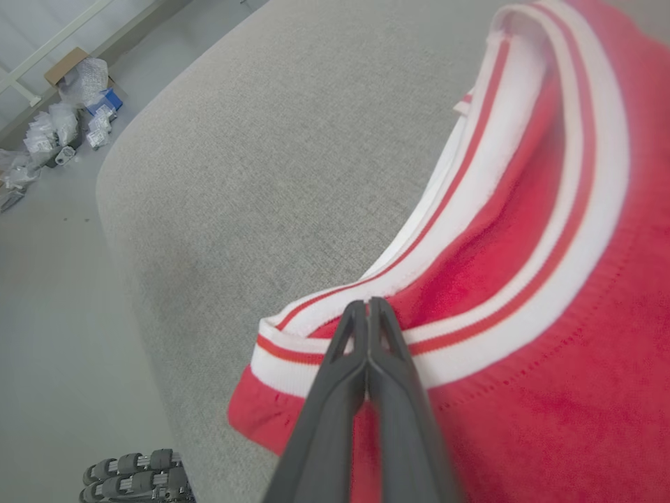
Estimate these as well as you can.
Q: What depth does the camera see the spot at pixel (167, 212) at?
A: 23.4cm
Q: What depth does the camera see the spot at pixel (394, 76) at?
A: 19.9cm
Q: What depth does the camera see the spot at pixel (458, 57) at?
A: 18.6cm
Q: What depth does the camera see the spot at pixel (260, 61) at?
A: 29.1cm
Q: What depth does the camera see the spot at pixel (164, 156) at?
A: 27.8cm
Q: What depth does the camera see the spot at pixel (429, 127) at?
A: 16.3cm
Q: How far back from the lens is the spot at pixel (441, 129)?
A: 15.9cm
